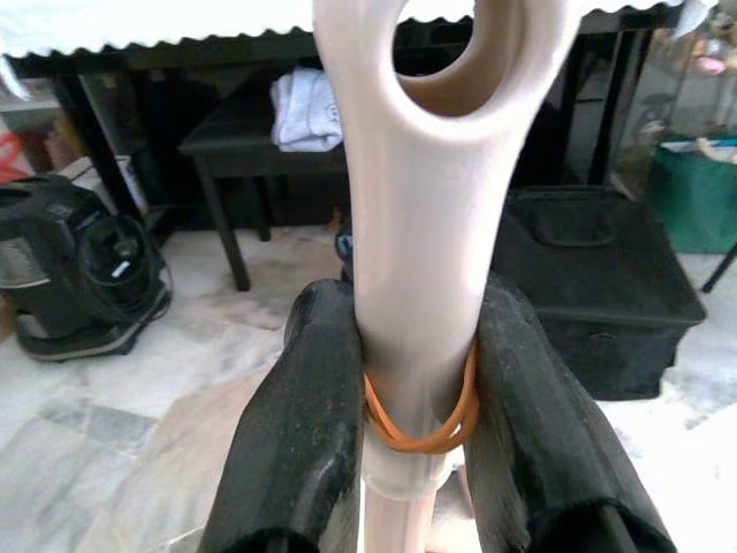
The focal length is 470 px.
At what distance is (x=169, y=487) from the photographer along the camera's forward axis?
872 mm

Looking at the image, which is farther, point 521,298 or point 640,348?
point 640,348

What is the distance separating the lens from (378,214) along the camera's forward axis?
0.06 m

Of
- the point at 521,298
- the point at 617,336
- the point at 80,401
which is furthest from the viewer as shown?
the point at 80,401

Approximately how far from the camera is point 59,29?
0.95 meters

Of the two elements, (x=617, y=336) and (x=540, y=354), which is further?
(x=617, y=336)

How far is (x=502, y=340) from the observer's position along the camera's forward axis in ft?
0.23

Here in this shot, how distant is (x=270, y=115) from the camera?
1.08m

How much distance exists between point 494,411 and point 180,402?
3.537ft

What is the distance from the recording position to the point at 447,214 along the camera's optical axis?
0.06 metres

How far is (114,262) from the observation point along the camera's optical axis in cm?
106.5

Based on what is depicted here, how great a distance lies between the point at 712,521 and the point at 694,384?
0.28 metres

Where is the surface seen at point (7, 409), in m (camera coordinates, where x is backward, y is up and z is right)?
(-1.035, -0.302, -0.811)

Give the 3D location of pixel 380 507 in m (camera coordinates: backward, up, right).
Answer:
(-0.112, -0.056, 0.002)

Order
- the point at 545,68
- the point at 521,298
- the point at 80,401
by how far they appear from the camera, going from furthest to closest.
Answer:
1. the point at 80,401
2. the point at 521,298
3. the point at 545,68

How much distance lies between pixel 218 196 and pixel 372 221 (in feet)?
3.68

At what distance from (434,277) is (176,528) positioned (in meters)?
0.94

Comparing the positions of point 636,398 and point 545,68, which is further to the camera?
point 636,398

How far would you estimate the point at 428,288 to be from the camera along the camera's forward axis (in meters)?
0.07

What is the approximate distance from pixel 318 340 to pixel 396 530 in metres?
0.07

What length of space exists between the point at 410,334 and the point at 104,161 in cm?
138.2

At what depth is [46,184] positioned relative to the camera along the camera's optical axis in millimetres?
1027

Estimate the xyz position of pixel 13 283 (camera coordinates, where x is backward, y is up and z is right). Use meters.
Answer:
(-1.009, -0.024, -0.779)
